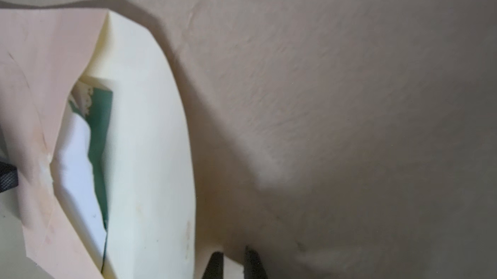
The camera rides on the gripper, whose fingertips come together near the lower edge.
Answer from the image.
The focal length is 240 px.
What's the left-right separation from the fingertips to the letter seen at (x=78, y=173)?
8.1 centimetres left, more or less.
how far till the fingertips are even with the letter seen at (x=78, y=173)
Roughly 4.3 centimetres ahead of the tips.
